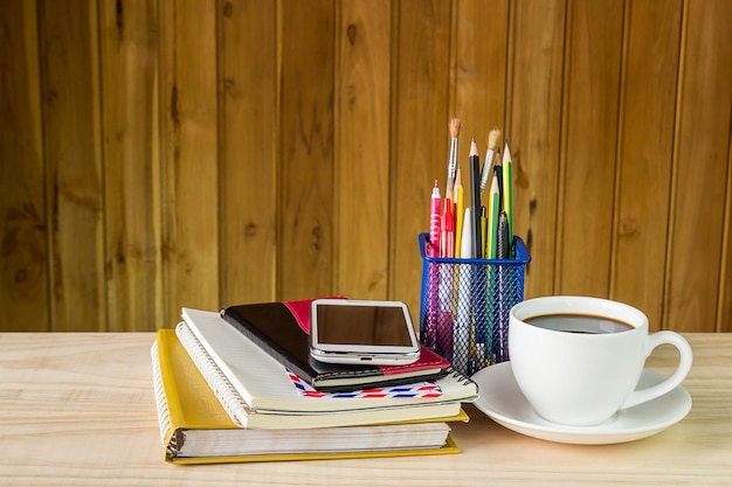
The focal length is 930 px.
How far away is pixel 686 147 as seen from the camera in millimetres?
2004

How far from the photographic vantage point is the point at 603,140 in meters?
1.98

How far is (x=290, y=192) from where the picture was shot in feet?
6.42

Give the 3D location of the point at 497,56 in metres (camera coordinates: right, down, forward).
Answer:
(0.27, -0.39, 1.94)

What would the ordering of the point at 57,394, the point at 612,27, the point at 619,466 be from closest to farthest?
1. the point at 619,466
2. the point at 57,394
3. the point at 612,27

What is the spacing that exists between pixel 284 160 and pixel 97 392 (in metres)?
1.11

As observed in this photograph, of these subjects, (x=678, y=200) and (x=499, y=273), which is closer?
(x=499, y=273)

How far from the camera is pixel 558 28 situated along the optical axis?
1945 mm

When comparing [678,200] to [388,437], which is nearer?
[388,437]

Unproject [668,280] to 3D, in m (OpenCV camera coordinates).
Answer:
(0.67, 0.08, 2.05)

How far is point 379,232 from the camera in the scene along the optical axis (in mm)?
1984

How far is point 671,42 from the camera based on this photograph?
6.45 feet

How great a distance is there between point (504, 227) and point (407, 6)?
1100 mm

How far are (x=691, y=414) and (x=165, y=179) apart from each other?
52.4 inches

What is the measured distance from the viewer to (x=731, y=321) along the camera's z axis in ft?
6.84

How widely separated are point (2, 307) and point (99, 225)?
0.87ft

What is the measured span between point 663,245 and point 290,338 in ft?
4.55

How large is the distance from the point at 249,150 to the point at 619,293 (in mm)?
864

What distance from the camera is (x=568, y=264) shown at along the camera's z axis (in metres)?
2.02

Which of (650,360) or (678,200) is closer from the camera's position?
(650,360)

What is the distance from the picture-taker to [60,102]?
1884 millimetres

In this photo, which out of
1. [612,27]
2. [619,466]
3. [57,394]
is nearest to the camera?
[619,466]

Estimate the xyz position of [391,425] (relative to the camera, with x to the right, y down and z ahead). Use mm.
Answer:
(20, 148, 754)
